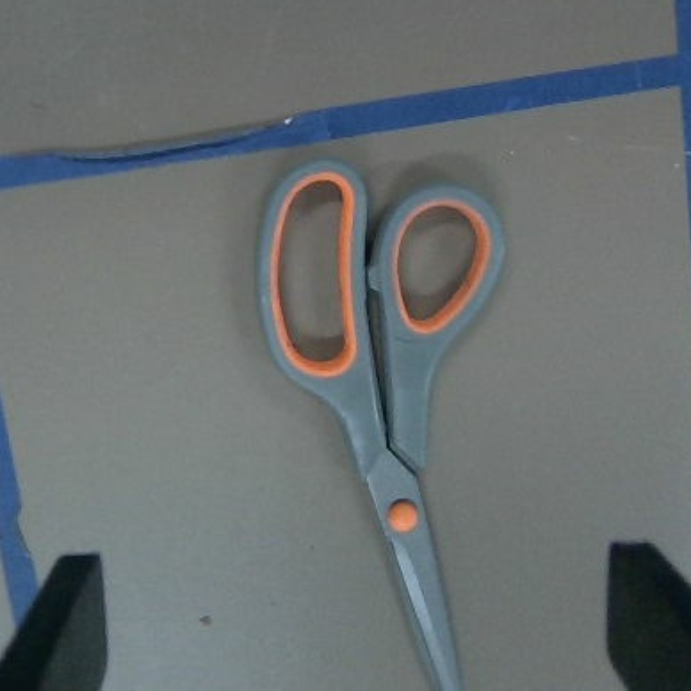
Q1. In tool terms, how much left/right and up/down until the tool tip points at the scissors, in centimeters?
A1. right 1.7 cm and up 0.1 cm

